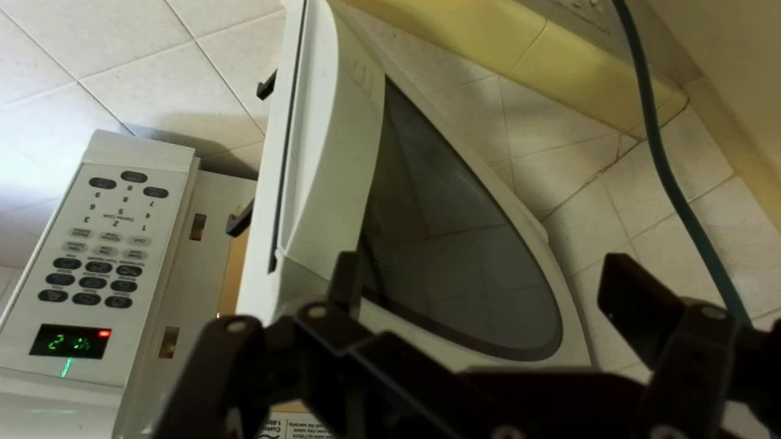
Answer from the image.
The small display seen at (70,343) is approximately 2.0 cm in width.
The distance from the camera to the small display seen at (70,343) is 27.5 cm.
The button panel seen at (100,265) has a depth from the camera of 30.8 cm.
